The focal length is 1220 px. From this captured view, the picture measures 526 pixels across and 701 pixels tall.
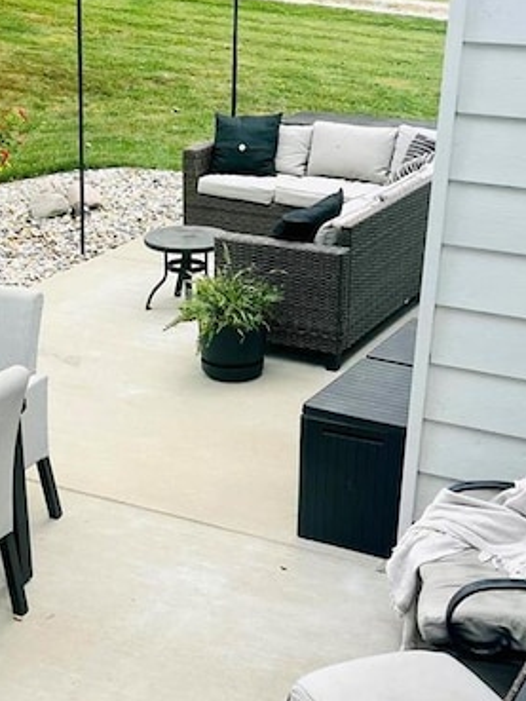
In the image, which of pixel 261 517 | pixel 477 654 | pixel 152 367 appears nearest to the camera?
pixel 477 654

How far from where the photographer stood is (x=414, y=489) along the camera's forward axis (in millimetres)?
4502

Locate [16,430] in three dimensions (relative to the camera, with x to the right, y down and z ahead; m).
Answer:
(-0.85, 0.27, 4.14)

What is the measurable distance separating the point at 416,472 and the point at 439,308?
2.07 ft

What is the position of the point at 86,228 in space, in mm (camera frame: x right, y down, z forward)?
(-1319, -898, 9139)

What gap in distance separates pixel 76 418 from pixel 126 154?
5.64 m

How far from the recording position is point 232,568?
184 inches

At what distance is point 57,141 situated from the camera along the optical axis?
38.3 feet

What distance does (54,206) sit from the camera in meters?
9.25

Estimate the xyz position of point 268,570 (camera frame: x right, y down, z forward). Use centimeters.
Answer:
(2, 86, 468)

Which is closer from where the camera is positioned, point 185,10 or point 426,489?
point 426,489

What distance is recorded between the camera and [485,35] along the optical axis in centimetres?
391

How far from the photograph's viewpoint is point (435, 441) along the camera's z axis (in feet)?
14.5

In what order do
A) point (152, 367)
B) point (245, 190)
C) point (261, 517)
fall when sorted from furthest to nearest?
point (245, 190) > point (152, 367) > point (261, 517)

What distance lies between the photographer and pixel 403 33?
16963 millimetres

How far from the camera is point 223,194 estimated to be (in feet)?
26.9

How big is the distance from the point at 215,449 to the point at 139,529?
83 cm

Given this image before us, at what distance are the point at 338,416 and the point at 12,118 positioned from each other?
8198 mm

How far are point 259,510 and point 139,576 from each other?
0.74m

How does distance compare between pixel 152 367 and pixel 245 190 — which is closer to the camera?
pixel 152 367

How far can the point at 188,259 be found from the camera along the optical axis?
7.47 m

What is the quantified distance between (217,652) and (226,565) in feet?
1.98

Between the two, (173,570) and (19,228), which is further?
(19,228)
